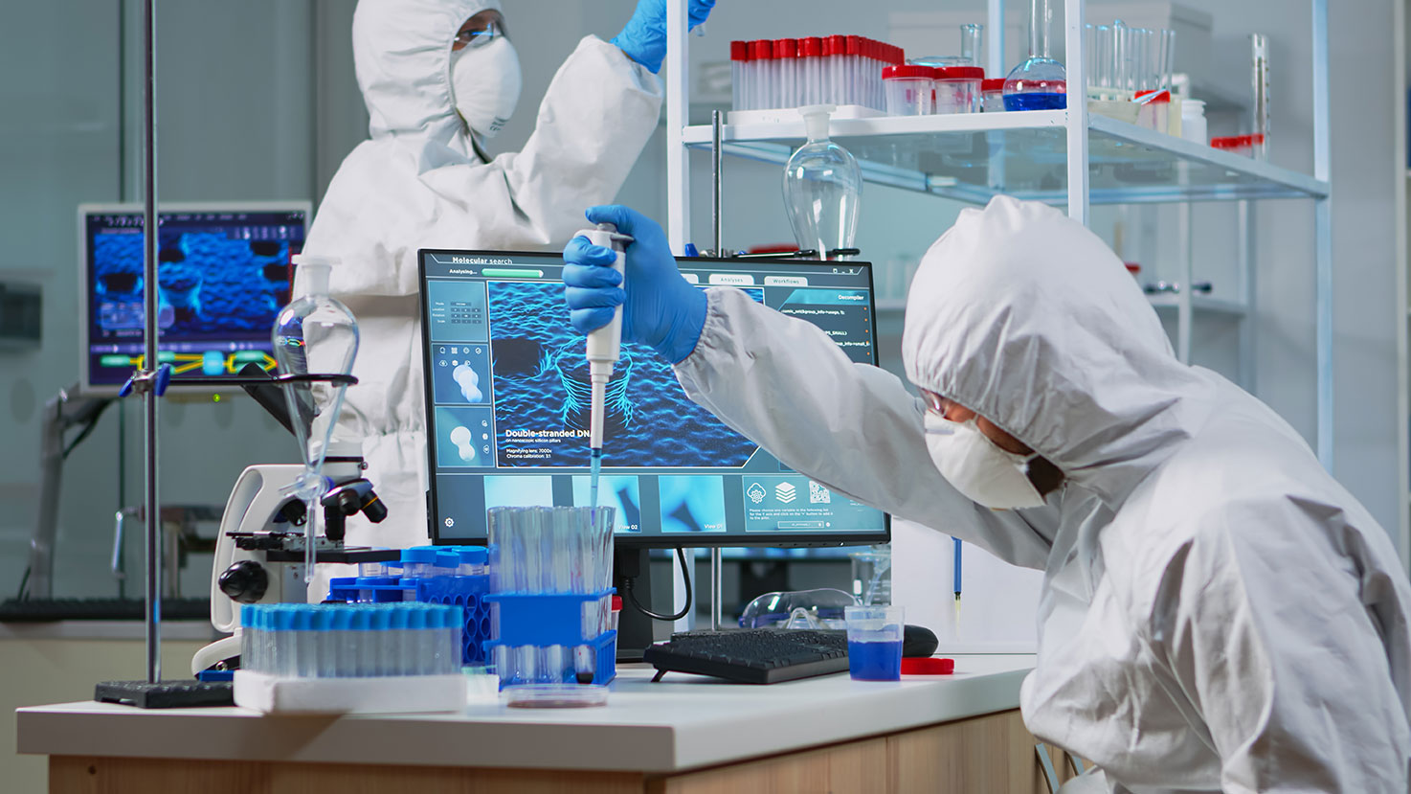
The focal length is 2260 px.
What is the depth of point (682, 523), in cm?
256.0
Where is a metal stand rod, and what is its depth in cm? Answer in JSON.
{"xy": [719, 250], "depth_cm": 279.3}
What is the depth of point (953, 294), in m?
2.181
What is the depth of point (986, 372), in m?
2.167
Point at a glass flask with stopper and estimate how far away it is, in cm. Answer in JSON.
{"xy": [315, 379], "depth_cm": 215.1}
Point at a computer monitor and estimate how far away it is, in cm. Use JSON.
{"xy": [648, 411], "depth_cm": 258.2}
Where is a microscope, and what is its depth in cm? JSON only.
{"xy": [281, 534], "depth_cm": 227.3}
